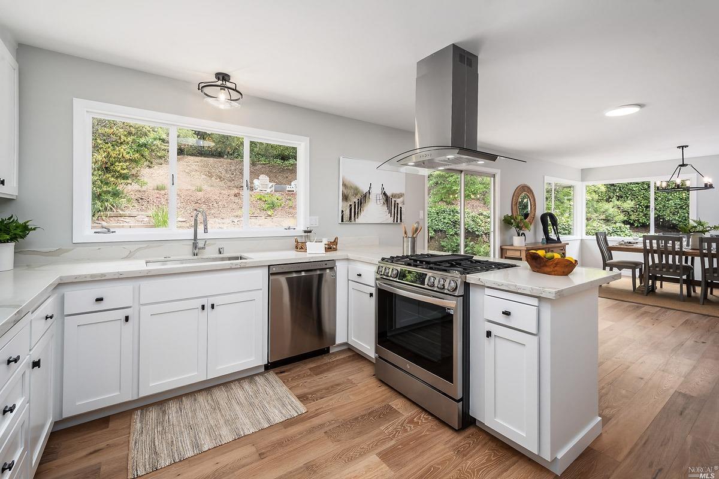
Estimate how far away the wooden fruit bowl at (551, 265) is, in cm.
187.6
